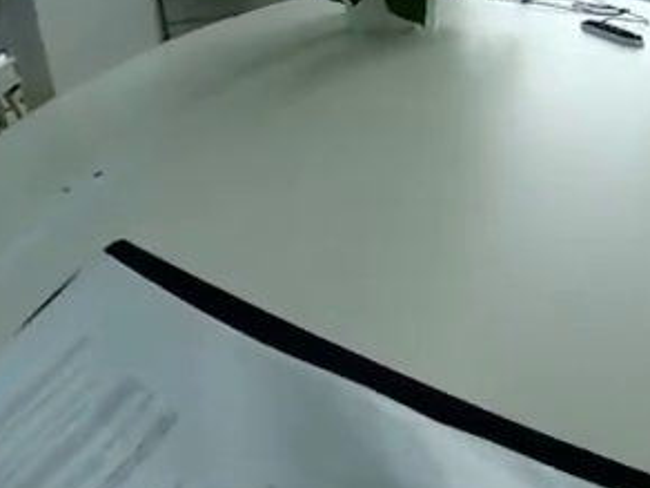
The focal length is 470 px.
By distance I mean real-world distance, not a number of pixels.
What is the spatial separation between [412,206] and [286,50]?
45.3 centimetres

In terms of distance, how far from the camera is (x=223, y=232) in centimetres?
26.2

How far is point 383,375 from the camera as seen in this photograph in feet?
0.544

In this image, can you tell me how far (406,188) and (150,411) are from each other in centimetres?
18.1

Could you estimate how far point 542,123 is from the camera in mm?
323

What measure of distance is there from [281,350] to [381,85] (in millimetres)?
315

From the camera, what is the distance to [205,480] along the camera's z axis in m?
0.136

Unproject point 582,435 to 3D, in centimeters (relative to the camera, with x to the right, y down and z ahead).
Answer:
(8.4, 6.3, 13.0)

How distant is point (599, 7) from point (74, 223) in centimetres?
110.2

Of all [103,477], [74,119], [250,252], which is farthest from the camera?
[74,119]

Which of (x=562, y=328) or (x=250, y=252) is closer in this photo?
(x=562, y=328)

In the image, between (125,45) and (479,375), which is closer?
(479,375)

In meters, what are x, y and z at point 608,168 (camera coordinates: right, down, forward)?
(0.179, -0.056, 0.262)

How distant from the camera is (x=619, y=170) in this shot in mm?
259

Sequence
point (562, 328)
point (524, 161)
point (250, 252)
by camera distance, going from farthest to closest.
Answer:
point (524, 161) → point (250, 252) → point (562, 328)

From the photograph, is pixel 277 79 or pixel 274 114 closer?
pixel 274 114

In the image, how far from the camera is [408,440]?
131 mm

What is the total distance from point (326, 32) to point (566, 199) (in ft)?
1.824

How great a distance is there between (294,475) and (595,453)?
98 mm

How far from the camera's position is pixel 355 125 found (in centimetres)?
35.2

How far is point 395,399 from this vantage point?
0.156 meters

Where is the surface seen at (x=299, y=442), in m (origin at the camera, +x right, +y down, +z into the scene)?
(-0.010, 0.062, 0.141)

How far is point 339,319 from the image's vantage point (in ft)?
0.635
